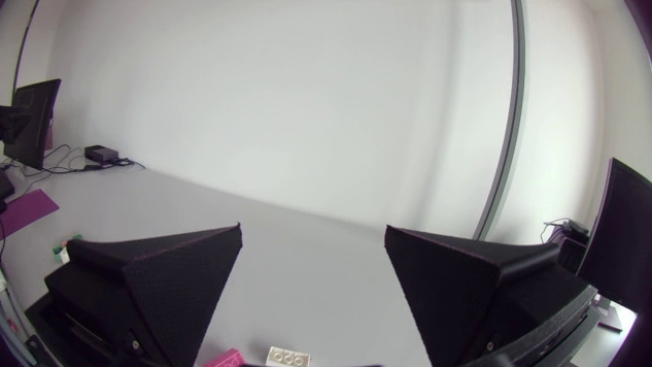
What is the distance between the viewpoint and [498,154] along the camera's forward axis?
803 mm

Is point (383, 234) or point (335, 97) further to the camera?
point (383, 234)

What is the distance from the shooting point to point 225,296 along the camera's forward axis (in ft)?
1.314

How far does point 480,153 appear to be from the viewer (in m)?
0.810

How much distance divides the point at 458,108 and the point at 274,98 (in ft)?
2.324

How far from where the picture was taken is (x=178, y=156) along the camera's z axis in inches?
34.70

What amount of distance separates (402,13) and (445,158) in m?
0.589

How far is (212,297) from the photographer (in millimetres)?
78

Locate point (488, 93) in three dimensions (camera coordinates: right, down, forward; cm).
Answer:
(67.6, -35.8, 74.3)

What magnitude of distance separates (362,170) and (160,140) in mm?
903

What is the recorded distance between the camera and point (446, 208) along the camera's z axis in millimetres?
877

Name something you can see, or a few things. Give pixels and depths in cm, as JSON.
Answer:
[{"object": "white brick", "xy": [289, 358], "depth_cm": 28.7}]

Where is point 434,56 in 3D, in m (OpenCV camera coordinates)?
(0.418, -0.476, 0.729)

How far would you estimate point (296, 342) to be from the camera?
1.114ft

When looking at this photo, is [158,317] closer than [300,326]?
Yes

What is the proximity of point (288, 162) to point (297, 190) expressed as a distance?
0.362 feet

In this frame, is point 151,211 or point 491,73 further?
point 491,73

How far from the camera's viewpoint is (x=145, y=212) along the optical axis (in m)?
0.570
